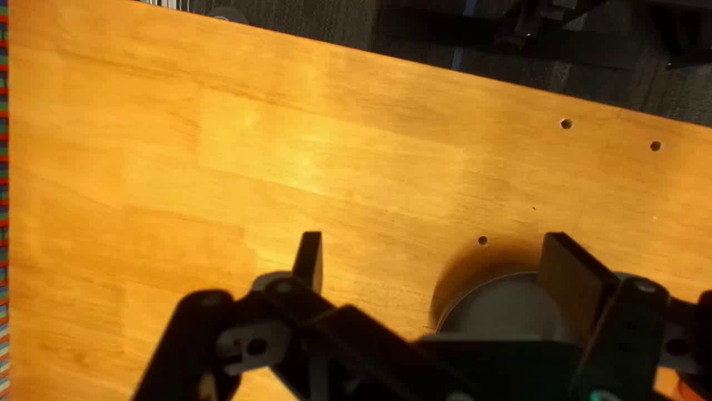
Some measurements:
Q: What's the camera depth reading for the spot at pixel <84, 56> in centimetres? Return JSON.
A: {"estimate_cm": 42}
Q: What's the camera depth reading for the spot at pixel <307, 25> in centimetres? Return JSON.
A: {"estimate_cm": 115}
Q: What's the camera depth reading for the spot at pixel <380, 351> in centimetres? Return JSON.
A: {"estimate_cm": 8}
